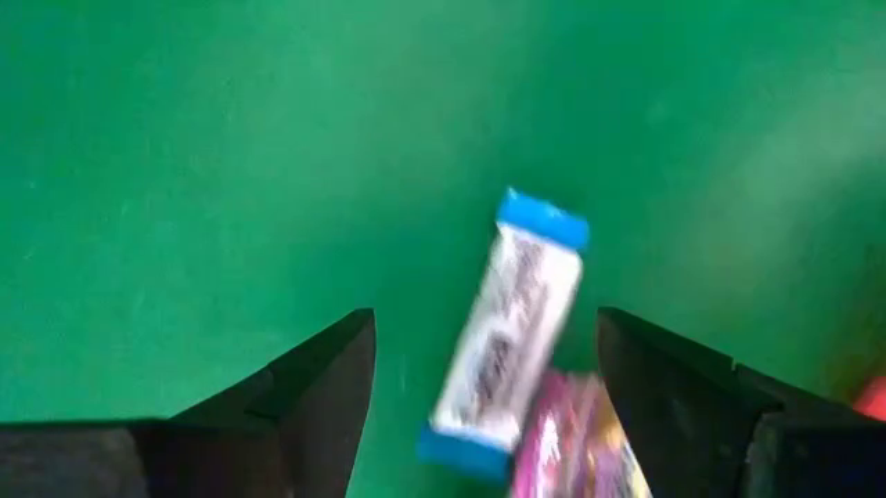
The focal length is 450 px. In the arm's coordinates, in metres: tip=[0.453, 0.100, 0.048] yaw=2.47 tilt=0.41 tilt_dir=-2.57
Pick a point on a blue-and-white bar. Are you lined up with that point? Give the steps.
Blue-and-white bar: pixel (504, 329)
Spot straight below the gripper: (462, 309)
Gap right in the picture ≈ 0.013 m
Gap up in the picture ≈ -0.006 m
Picture right, in the arm's axes = (cos(yaw), sin(yaw)) = (cos(2.47), sin(2.47)) = (-0.783, 0.622)
Picture up, in the arm's axes = (-sin(yaw), cos(yaw)) = (-0.622, -0.783)
Move = gap right × picture right + gap up × picture up = 0.013 × (-0.783, 0.622) + (-0.006) × (-0.622, -0.783) = (-0.006, 0.013) m
Target = tip + move = (0.453, 0.100) + (-0.006, 0.013) = (0.447, 0.113) m
Length of the move = √((-0.006)² + 0.013²) = 0.014 m
Lined up (within 0.02 m)? 0.014 < 0.02, so yes
